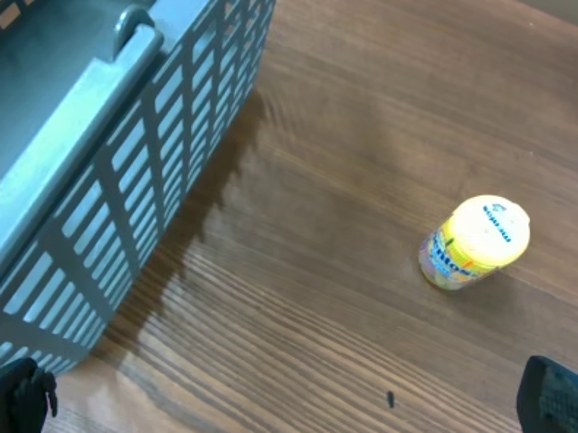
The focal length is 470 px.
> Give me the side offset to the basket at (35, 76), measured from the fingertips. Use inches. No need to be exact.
It comes to 9 inches left.
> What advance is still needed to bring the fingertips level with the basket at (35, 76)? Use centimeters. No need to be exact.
Looks like 38 centimeters.
